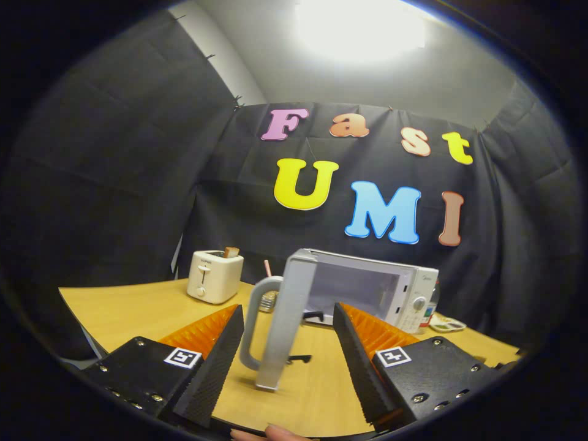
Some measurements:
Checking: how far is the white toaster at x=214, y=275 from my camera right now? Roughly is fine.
50 cm.

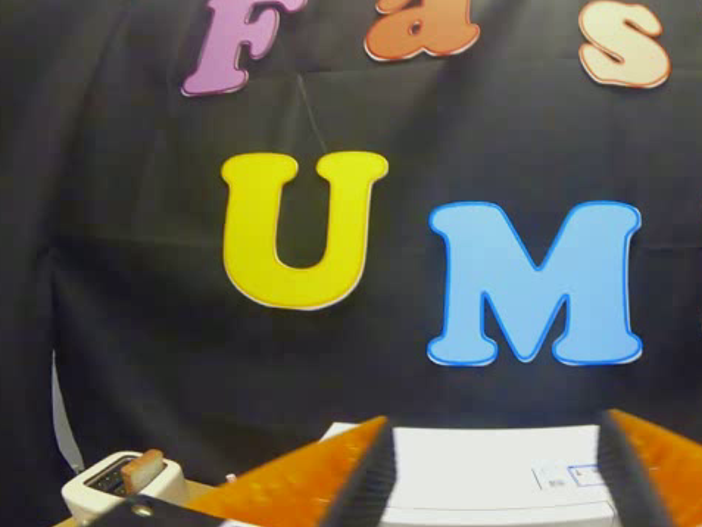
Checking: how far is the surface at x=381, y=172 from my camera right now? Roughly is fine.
79 cm.

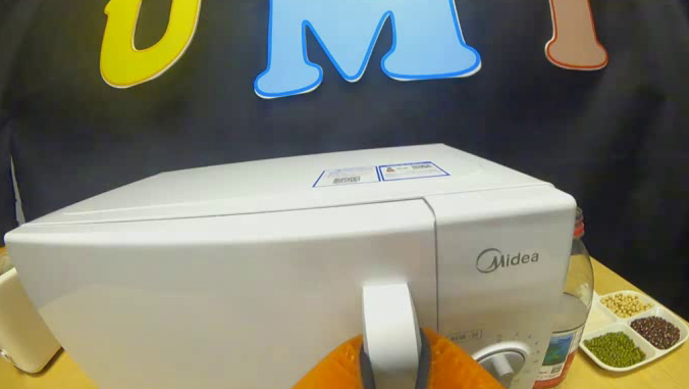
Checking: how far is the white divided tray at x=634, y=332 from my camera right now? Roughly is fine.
24 cm.

